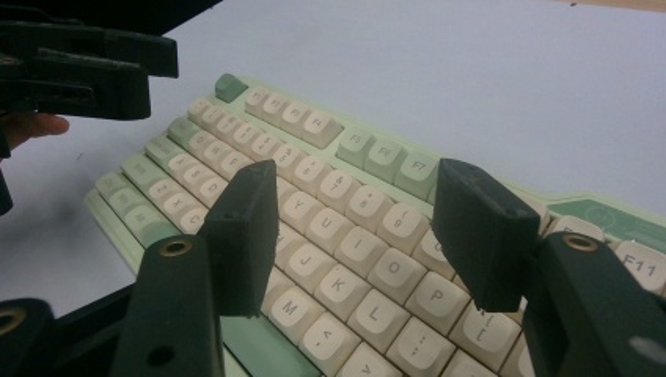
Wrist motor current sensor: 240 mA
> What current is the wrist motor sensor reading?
The wrist motor current sensor reads 240 mA.
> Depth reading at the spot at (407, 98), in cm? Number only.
25.3
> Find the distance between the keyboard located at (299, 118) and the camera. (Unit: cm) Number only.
20.0
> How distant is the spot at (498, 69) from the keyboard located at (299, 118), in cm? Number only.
15.9
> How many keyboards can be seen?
There is one keyboard.
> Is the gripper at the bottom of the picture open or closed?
The gripper is open.
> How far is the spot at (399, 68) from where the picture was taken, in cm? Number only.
27.9
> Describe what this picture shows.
A dark gripper with two jaws is held over a pale green and cream keyboard on a light surface, with another dark device at the upper left.
